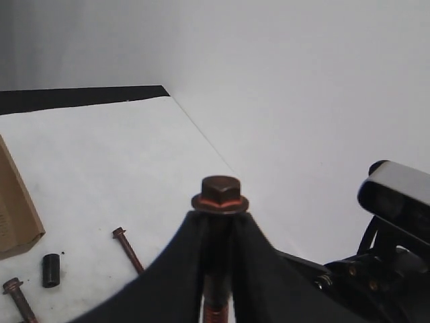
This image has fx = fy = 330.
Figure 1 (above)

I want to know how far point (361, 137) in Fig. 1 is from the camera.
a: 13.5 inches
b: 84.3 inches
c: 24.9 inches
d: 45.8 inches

c

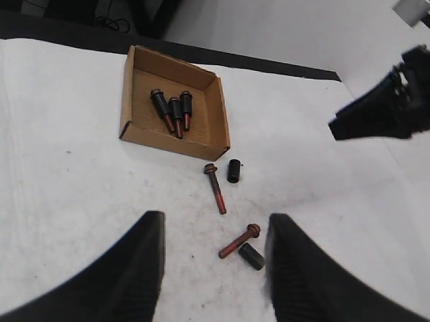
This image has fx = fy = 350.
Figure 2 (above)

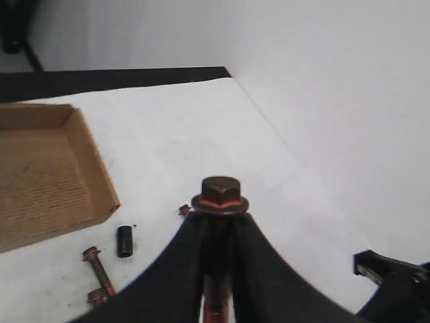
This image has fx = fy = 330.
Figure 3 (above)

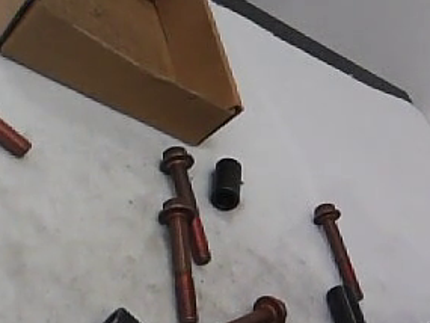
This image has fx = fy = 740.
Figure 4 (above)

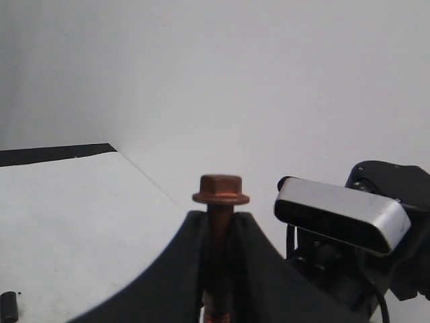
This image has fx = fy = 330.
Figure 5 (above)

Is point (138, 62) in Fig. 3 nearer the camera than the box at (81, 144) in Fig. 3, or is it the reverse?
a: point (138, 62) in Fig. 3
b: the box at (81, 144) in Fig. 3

b

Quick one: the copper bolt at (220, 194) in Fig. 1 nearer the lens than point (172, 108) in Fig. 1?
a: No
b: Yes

b

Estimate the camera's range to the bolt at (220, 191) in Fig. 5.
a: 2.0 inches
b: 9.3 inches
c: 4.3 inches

c

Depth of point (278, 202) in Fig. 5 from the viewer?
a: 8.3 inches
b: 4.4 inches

a

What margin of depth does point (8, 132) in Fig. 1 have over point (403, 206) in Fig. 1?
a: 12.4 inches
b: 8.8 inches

a

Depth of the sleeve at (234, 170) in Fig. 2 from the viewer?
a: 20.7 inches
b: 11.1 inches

a

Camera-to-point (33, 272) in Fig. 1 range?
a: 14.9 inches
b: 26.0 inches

a

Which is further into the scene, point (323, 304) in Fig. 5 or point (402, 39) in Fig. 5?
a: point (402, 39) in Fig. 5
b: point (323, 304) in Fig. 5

a

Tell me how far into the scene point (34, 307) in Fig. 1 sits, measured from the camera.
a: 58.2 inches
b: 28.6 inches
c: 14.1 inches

c

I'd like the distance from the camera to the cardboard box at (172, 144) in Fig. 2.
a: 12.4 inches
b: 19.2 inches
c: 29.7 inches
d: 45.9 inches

b

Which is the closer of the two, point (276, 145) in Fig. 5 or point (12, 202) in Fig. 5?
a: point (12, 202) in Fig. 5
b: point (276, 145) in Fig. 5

a

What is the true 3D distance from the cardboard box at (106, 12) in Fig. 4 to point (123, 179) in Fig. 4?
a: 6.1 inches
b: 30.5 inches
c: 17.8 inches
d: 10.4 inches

a

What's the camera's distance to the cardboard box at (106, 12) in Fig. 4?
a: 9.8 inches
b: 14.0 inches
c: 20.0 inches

c

